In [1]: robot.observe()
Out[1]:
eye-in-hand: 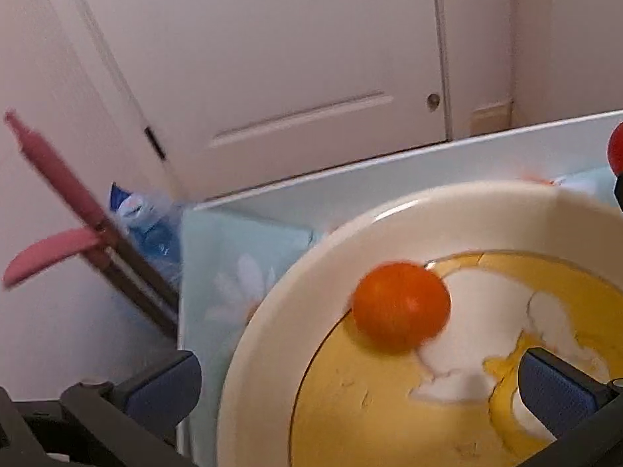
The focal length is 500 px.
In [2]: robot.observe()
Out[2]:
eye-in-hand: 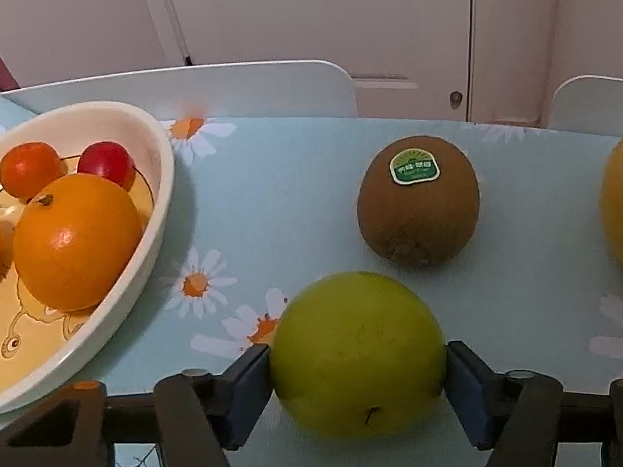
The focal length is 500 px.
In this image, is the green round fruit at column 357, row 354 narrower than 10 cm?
Yes.
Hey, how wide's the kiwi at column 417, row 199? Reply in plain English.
That'd be about 4.9 cm.
